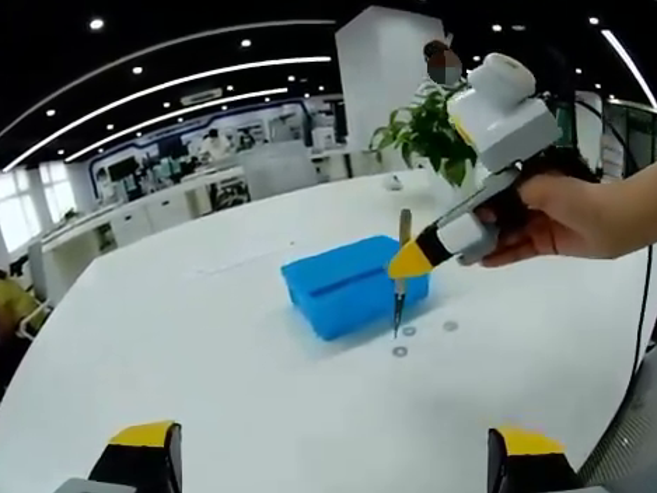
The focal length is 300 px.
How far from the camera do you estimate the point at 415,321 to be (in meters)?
0.327

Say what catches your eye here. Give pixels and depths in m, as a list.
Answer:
- tweezers (398, 303): 0.262 m
- washer (398, 349): 0.289 m
- bench (223, 384): 0.274 m

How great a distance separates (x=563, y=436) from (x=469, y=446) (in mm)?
88

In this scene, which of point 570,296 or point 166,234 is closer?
point 570,296

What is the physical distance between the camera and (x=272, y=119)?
4.775m

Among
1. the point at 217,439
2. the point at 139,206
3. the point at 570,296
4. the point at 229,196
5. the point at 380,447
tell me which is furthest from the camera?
the point at 229,196

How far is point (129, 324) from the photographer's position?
0.413 m

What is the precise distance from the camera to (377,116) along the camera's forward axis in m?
3.117

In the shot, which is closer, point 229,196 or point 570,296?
point 570,296

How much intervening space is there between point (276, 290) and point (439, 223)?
30.2 cm

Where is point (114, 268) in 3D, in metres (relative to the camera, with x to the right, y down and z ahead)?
(-0.644, 0.042, 0.716)

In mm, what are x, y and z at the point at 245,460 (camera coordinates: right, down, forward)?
(-70, 171, 188)

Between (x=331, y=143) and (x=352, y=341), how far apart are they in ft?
11.623

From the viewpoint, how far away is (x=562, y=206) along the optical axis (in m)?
0.147

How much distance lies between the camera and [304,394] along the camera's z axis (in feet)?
0.823

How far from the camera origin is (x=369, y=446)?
19.0 cm

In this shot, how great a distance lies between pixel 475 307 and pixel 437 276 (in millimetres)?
90

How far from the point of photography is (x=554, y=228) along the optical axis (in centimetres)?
18.2
